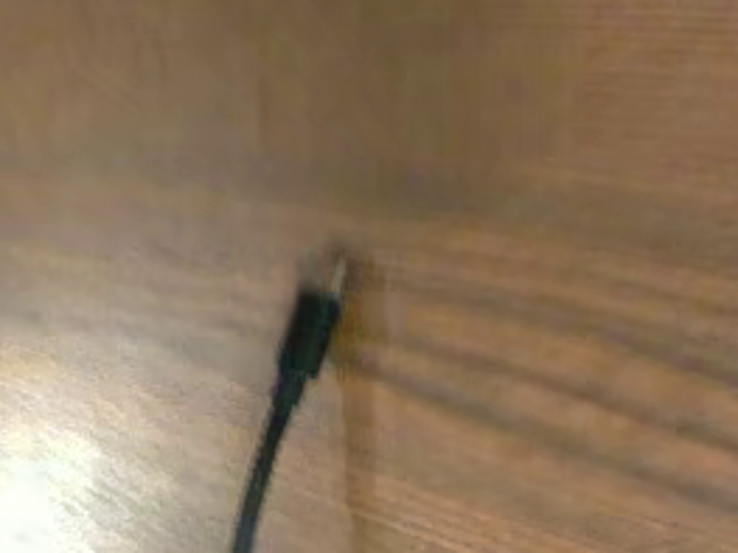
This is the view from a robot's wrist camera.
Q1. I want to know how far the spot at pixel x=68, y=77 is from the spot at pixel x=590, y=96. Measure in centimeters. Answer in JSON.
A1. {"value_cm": 12.2}

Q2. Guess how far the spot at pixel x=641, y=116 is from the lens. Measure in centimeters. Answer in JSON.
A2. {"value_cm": 16.4}

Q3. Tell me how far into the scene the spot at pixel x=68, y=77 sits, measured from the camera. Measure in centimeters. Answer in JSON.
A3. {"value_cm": 21.6}

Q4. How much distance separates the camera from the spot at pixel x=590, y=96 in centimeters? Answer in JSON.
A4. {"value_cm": 16.7}

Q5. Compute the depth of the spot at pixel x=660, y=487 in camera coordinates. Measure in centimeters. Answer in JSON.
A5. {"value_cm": 16.9}

